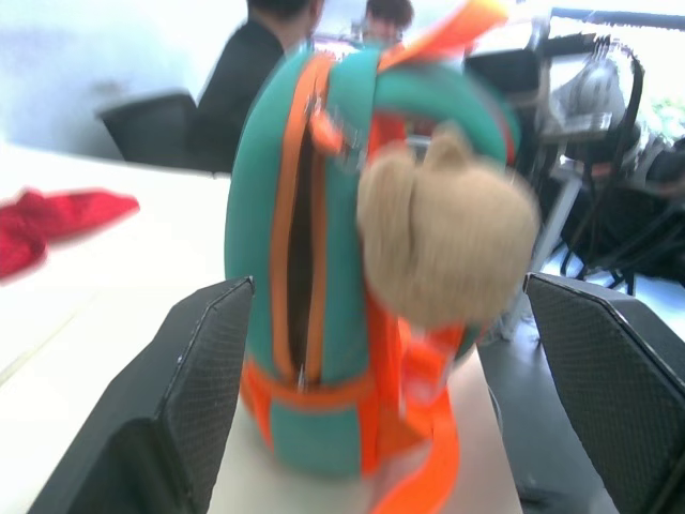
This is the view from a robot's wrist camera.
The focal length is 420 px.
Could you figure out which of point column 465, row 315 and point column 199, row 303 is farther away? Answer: point column 465, row 315
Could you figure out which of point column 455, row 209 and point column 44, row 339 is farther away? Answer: point column 44, row 339
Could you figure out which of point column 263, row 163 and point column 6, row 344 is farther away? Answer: point column 6, row 344
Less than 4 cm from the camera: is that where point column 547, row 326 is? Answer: no
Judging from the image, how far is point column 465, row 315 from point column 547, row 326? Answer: 4.2 cm
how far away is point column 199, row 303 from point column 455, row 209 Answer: 8.3 cm
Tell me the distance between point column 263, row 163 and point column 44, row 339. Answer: 32.4 cm
